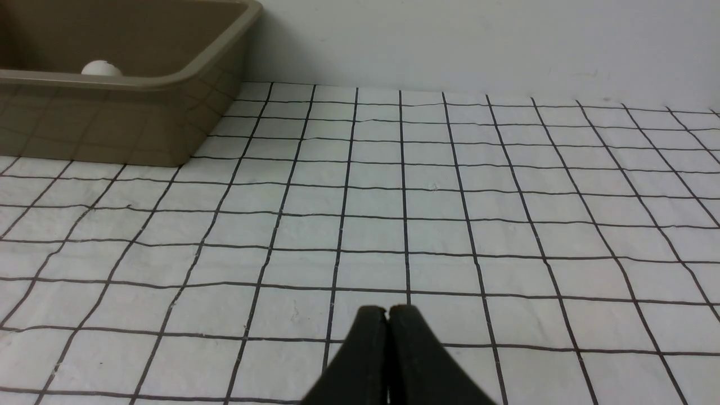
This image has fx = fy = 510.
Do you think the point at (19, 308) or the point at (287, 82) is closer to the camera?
It looks like the point at (19, 308) is nearer.
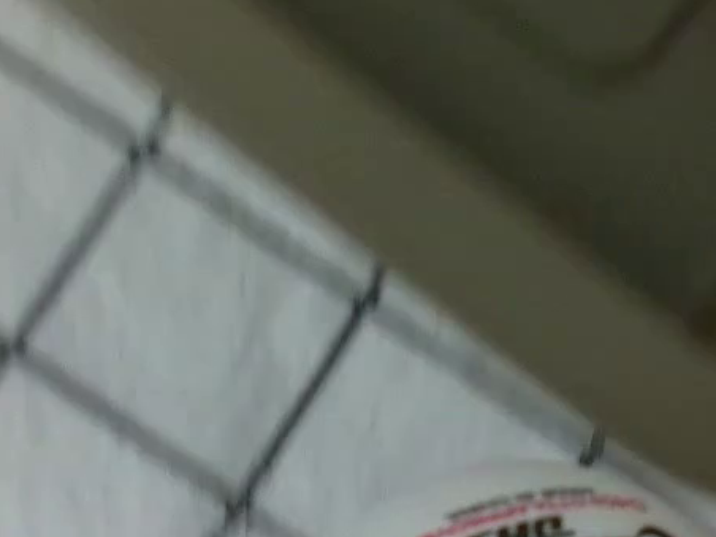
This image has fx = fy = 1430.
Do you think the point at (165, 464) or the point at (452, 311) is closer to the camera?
It looks like the point at (452, 311) is nearer.
